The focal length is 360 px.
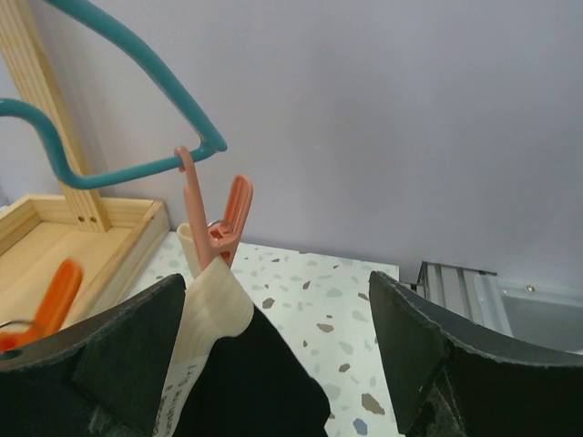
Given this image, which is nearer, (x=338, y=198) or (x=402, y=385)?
(x=402, y=385)

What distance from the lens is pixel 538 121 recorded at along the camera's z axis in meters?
0.371

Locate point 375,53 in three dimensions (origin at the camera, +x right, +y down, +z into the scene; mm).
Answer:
(83, -177, 372)

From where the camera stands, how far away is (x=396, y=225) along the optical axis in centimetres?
48.7

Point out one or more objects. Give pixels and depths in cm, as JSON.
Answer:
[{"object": "salmon clip", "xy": [223, 223], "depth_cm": 16.4}]

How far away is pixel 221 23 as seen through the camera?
391 millimetres

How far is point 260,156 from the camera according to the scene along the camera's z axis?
476 millimetres

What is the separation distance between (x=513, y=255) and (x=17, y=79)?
671mm

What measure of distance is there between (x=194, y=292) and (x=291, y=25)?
324mm

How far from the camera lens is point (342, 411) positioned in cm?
34.2

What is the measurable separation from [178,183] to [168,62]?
6.92 inches

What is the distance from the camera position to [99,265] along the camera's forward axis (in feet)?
1.656

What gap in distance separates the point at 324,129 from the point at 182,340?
1.076 feet

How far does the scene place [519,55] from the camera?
34.3 centimetres

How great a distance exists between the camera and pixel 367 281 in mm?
487

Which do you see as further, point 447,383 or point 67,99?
point 67,99

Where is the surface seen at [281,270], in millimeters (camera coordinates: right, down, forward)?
(-23, 70, 506)

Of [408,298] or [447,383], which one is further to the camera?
[408,298]
